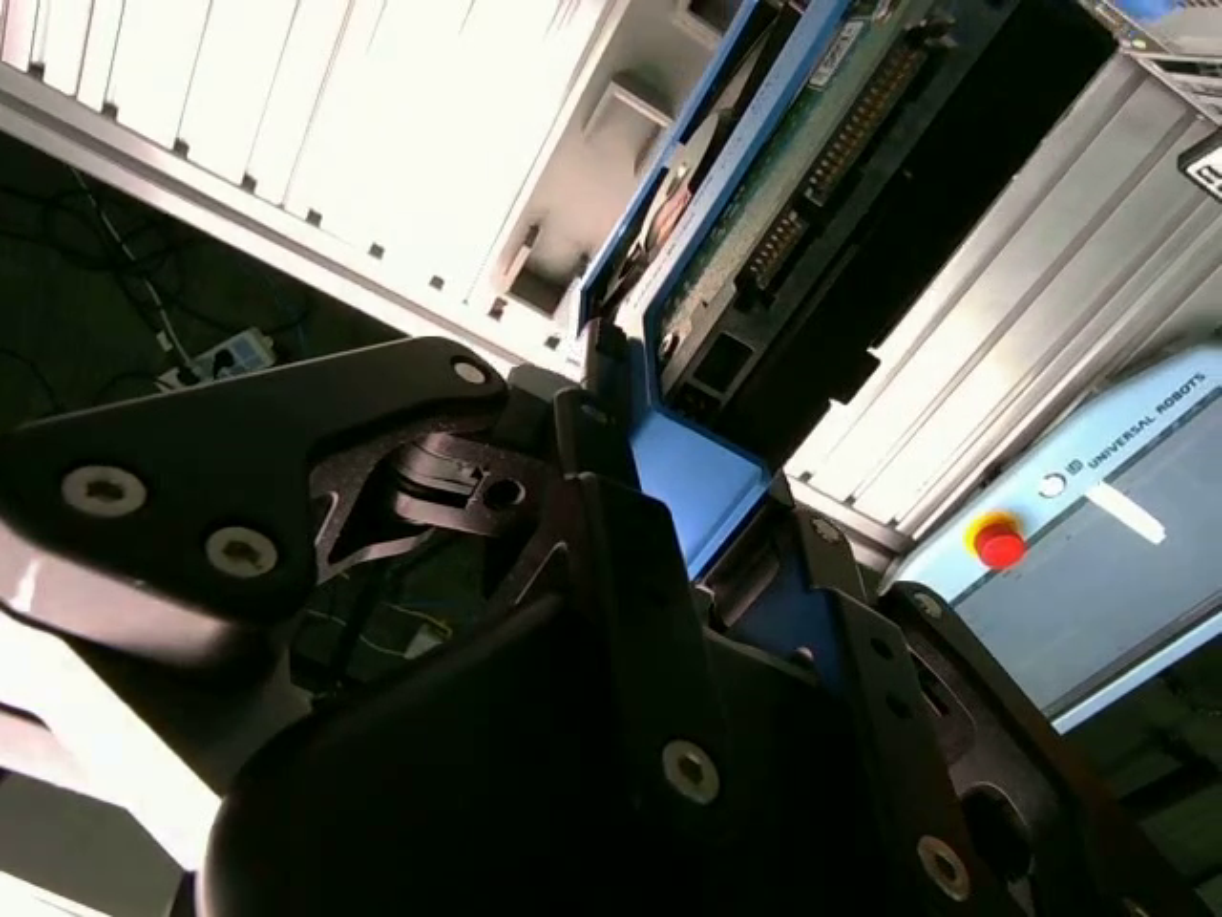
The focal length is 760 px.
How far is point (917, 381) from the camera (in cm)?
49.1
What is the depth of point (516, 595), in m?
0.100
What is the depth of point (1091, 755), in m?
1.904
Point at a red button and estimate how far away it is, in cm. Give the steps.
Position in the image: (999, 543)
Edges: (983, 529), (1017, 562)
Size in pixels = sqrt((1017 - 983)^2 + (562 - 529)^2) = 47 px
Real size ≈ 3.0 cm
Distance = focal length * real size / size in pixels = 760 * 3.0 / 47 = 48.5 cm
